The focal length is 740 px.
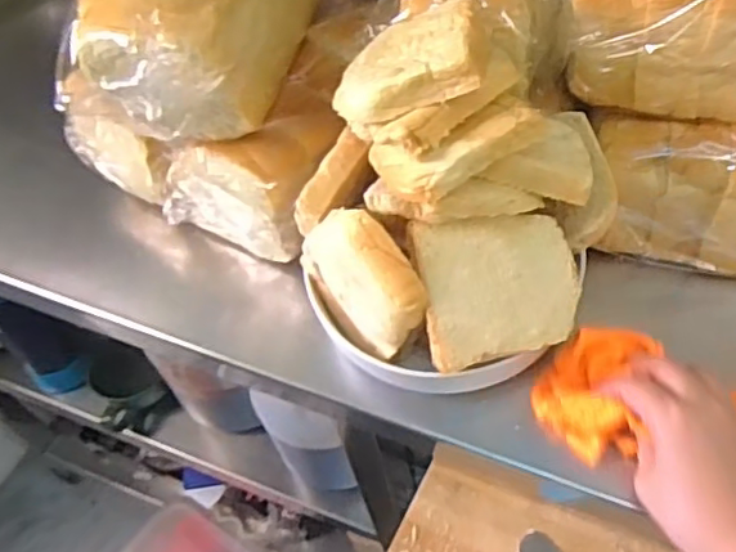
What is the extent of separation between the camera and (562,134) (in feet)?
1.57

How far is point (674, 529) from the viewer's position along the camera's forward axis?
41.5cm

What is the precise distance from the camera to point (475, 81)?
1.308 feet

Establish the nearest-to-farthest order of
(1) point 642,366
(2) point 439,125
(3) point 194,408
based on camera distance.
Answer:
(2) point 439,125, (1) point 642,366, (3) point 194,408

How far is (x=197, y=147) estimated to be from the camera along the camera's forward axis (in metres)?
0.54

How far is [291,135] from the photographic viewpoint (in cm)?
53.6

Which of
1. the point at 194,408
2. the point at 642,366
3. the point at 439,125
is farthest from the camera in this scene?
the point at 194,408

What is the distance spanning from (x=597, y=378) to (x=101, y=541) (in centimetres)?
118.3

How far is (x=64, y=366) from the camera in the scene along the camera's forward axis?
1007 mm

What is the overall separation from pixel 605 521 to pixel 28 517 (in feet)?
3.96

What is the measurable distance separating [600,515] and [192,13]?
0.45m

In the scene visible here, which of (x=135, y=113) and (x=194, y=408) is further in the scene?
(x=194, y=408)

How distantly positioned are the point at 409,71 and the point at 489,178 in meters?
0.08

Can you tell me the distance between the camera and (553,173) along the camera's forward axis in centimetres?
44.0

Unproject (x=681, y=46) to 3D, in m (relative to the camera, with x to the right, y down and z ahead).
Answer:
(0.204, -0.149, 0.443)

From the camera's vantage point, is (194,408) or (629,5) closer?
(629,5)

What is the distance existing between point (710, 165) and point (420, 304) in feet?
0.73

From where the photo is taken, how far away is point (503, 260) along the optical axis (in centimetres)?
47.4

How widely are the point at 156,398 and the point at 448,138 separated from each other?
2.236ft

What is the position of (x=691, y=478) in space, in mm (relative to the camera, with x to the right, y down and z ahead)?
(183, 112, 406)

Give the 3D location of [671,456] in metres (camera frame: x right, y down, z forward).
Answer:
(0.176, 0.102, 0.416)

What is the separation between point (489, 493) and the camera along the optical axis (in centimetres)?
56.6
